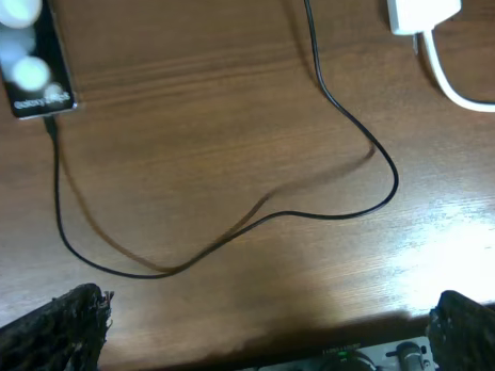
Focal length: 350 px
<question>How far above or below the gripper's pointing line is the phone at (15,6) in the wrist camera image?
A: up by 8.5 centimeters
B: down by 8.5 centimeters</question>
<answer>A</answer>
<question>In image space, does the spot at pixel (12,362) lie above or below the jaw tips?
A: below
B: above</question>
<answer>A</answer>
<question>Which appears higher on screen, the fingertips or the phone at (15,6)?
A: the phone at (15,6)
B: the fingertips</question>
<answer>A</answer>
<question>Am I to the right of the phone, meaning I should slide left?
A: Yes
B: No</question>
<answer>A</answer>
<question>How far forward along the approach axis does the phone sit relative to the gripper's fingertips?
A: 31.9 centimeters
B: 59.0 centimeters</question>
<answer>A</answer>
